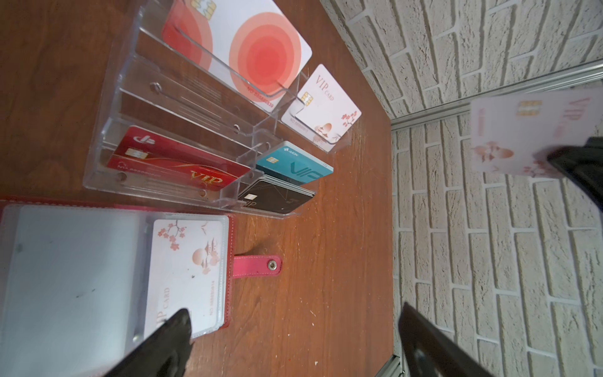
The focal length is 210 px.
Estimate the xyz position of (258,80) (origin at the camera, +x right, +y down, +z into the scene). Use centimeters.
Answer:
(-2.8, -8.3, 16.2)

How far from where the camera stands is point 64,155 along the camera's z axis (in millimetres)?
135

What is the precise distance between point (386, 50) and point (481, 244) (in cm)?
55.5

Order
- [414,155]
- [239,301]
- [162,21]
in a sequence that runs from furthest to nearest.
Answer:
[414,155] → [239,301] → [162,21]

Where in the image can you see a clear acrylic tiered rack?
(107, 130)

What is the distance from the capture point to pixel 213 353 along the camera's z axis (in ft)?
0.662

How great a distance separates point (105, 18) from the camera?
0.510 feet

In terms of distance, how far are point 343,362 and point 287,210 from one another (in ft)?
1.027

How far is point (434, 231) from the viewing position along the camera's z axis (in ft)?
2.185

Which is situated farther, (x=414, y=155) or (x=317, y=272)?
(x=414, y=155)

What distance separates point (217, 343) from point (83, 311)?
117mm

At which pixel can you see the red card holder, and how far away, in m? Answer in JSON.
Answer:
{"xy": [231, 235], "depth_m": 0.219}

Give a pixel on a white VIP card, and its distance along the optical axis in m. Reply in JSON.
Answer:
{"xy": [323, 101], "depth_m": 0.205}

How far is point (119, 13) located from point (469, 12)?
0.602 m

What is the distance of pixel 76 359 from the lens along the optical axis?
124 mm

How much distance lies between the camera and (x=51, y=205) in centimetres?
12.4

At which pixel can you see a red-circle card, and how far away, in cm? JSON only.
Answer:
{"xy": [261, 55], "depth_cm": 15.1}

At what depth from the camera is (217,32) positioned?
0.429 ft

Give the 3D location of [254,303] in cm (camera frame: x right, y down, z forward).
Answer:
(-4.8, 11.5, 24.3)

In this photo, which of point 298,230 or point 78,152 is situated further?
point 298,230

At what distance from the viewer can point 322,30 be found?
41.0 cm
